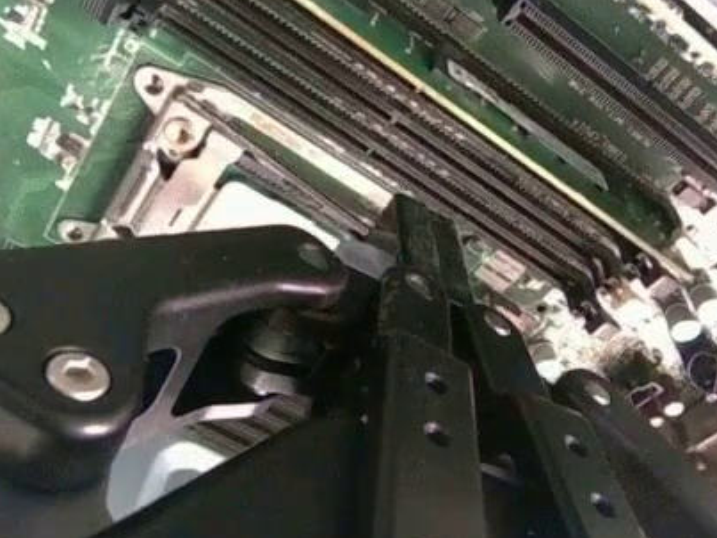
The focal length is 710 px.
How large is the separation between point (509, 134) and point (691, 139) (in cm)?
5.1

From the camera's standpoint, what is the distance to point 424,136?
0.180m

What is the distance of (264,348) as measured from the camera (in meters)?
0.108

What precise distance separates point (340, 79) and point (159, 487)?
158 mm

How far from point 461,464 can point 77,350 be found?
4.3cm

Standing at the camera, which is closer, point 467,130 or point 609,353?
point 467,130

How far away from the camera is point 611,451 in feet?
0.346

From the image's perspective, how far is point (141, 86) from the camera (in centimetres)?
18.0

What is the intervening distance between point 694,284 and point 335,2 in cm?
13.5

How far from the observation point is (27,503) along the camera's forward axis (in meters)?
0.067

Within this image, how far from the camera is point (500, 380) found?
0.348 feet

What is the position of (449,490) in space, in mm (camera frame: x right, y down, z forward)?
(10, 23, 74)

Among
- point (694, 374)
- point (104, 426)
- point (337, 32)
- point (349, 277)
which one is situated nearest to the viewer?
point (104, 426)

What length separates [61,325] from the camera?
75 mm

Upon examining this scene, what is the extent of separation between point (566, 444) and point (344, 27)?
0.089m

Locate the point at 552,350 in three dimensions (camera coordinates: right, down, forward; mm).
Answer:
(61, 25, 220)

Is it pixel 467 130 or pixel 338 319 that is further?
pixel 467 130

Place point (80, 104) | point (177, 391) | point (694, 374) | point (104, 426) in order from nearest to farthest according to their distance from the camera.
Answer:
point (104, 426) < point (177, 391) < point (80, 104) < point (694, 374)

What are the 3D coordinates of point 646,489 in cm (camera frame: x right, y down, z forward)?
(4.1, 3.2, 10.0)

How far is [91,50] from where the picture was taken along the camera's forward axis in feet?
0.582

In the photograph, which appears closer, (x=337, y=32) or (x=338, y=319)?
(x=338, y=319)

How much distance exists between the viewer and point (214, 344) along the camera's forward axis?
10.8 cm

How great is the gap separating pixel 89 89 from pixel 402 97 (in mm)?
81
